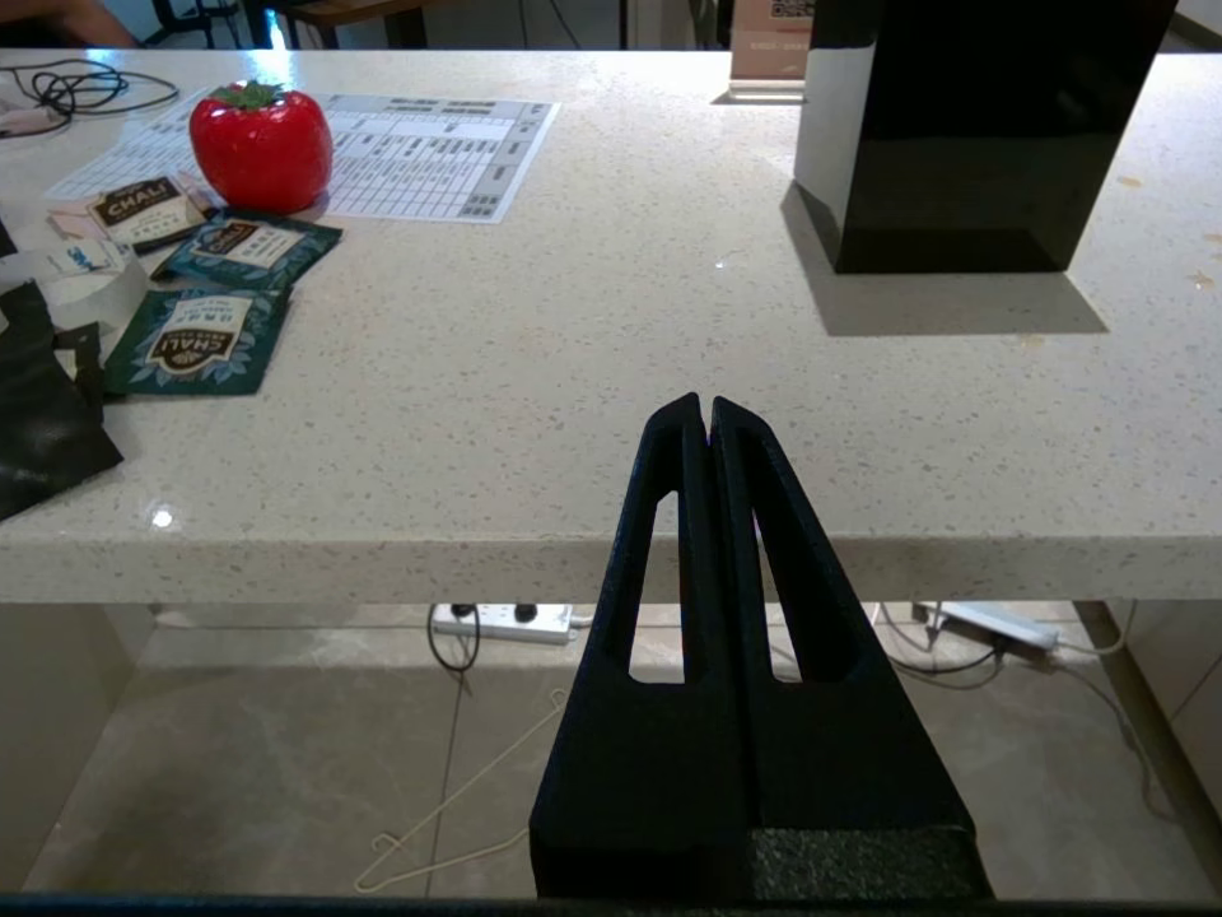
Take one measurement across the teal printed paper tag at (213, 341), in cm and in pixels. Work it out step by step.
True size ≈ 7.4 cm
Edge pixels: (120, 340), (276, 343)
Apparent size = √((276 − 120)² + (343 − 340)²) = 156 px
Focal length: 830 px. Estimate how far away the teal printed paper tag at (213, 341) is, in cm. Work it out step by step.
Distance = focal length × true size ÷ apparent size = 830 × 7.4 ÷ 156 = 39.4 cm
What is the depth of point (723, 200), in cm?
53.2
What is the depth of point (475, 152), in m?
0.591
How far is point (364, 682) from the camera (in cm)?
125.6
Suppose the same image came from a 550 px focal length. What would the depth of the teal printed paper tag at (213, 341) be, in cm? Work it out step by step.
Distance = focal length × true size ÷ apparent size = 550 × 7.4 ÷ 156 = 26.1 cm
